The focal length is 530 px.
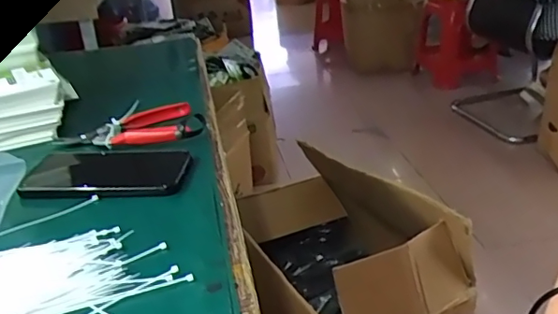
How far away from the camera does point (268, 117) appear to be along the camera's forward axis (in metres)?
1.804

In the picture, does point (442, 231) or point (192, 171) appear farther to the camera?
point (442, 231)

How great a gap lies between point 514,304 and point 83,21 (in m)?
1.658

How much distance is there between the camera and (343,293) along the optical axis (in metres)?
0.887

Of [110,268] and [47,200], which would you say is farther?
[47,200]

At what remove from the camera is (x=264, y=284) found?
3.233 feet

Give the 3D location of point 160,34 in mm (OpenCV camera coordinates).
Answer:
(-482, -501, 2157)

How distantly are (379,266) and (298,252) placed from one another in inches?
18.00

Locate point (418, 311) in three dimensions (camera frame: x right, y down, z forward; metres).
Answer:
(0.247, 0.273, 0.935)

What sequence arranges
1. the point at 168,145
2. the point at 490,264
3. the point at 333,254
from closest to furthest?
the point at 168,145 → the point at 333,254 → the point at 490,264

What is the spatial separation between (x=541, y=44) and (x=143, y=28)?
5.167 ft

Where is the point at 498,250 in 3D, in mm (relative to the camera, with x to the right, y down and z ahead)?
(703, 301, 1696)

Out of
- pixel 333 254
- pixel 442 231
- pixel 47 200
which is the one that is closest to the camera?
pixel 47 200

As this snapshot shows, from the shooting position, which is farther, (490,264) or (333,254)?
(490,264)

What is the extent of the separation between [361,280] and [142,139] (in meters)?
0.483

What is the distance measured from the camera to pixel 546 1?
2036mm

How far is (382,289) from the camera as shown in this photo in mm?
907

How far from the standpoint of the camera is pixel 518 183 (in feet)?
6.375

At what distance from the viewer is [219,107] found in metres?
1.559

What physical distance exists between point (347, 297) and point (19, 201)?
0.566m

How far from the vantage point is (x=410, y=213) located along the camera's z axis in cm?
135.1

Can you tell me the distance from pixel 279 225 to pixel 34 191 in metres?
0.865

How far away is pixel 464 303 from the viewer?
3.275 feet
